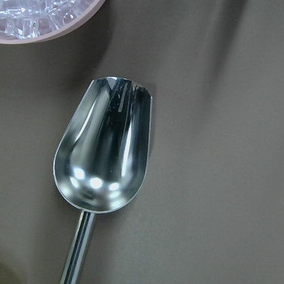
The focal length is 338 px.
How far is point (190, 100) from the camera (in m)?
0.39
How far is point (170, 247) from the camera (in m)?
0.40
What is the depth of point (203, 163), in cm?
39.4
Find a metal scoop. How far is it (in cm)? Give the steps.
Pixel: (105, 146)
Endpoints: (53, 162), (133, 199)
Span in the image = √((133 - 53)² + (199 - 162)²) = 88 px
Physical span ≈ 9.4 cm
Depth = focal length · physical span / span in the image = 338 · 9.4 / 88 = 36.1 cm
